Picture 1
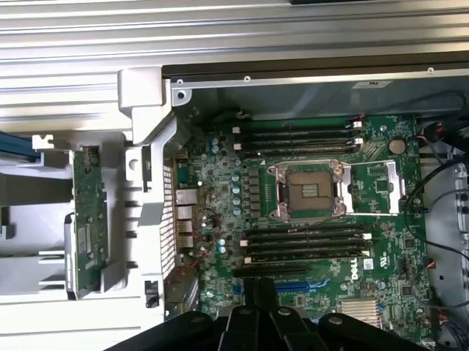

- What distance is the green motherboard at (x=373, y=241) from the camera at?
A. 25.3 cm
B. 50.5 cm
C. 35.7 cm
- C. 35.7 cm
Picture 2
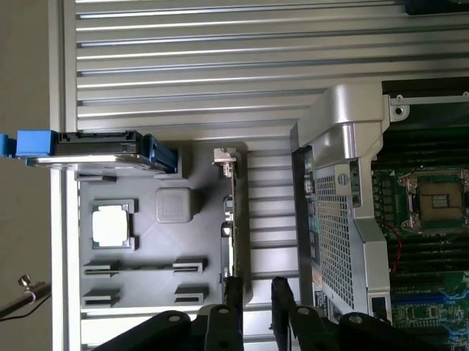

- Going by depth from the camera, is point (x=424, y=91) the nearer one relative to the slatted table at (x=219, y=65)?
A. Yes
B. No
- A. Yes
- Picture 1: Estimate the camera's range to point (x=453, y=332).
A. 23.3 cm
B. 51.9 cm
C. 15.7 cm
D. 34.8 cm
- D. 34.8 cm
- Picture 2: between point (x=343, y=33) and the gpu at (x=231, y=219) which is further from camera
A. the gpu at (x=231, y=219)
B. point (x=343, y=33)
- B. point (x=343, y=33)
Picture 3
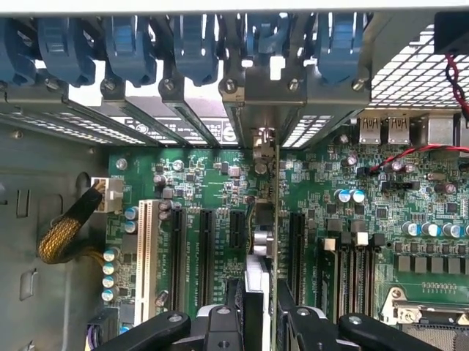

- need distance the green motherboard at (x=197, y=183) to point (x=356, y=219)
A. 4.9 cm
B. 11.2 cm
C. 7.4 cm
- B. 11.2 cm
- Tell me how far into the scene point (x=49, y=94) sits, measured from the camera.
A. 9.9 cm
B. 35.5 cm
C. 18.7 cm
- A. 9.9 cm
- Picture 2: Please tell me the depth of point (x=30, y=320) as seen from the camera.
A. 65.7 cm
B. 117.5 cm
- B. 117.5 cm
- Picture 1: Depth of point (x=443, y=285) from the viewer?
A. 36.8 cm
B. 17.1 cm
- A. 36.8 cm
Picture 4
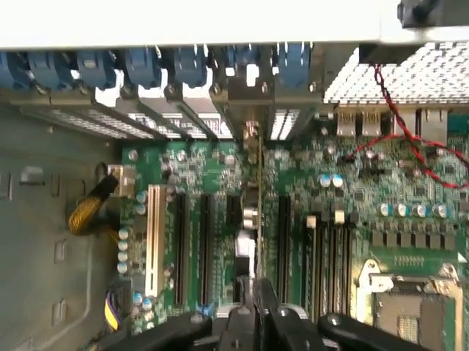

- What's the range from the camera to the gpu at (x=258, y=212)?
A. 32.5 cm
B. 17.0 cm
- B. 17.0 cm
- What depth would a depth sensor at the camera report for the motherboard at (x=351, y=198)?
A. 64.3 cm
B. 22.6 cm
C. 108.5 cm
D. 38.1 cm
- B. 22.6 cm
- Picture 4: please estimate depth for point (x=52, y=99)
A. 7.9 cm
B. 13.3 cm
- B. 13.3 cm
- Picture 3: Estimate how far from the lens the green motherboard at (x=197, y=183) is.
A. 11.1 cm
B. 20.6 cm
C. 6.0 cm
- B. 20.6 cm
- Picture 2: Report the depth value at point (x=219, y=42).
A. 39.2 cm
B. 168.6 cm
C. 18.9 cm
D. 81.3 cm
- A. 39.2 cm
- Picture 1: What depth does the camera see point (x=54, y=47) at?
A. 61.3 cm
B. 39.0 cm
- B. 39.0 cm
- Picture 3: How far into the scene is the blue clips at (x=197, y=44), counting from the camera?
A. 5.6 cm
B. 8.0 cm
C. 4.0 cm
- B. 8.0 cm
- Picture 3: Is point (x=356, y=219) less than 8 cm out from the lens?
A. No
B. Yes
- A. No
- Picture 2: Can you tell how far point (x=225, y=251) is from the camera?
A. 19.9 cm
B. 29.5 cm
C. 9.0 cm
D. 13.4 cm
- B. 29.5 cm
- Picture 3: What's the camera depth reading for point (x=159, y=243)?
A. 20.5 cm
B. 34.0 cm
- A. 20.5 cm
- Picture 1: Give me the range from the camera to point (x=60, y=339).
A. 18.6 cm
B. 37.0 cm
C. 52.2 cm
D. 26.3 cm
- B. 37.0 cm
